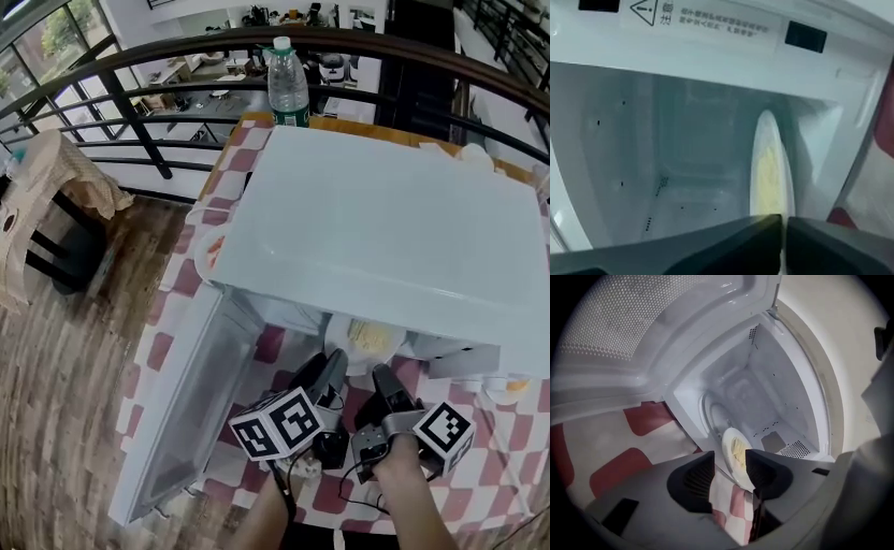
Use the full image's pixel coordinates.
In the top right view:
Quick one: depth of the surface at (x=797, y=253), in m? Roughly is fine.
0.09 metres
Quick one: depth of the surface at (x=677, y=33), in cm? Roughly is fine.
9 centimetres
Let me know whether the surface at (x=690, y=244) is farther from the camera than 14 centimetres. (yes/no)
no
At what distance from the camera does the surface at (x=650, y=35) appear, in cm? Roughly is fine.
9 centimetres
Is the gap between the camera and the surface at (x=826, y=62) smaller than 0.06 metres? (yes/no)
no
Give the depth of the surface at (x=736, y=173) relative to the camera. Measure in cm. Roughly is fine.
43 centimetres
